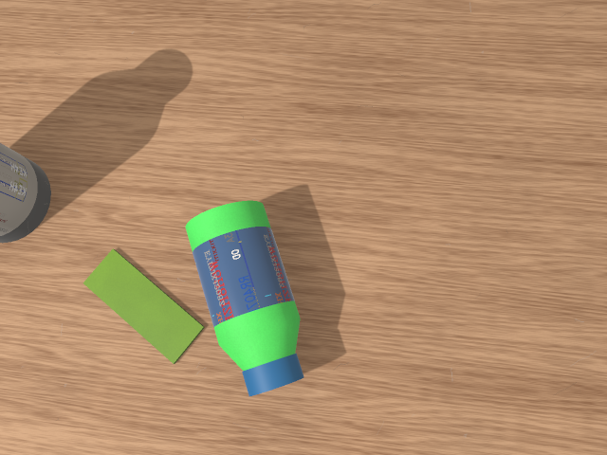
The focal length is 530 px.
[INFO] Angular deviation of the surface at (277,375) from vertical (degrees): 74 degrees
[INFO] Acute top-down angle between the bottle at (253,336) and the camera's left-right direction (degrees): 72 degrees
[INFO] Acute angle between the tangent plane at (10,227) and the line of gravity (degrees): 1 degree
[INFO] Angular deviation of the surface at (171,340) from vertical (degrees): 90 degrees
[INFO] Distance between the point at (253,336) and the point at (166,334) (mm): 70 millimetres
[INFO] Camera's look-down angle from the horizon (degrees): 77 degrees
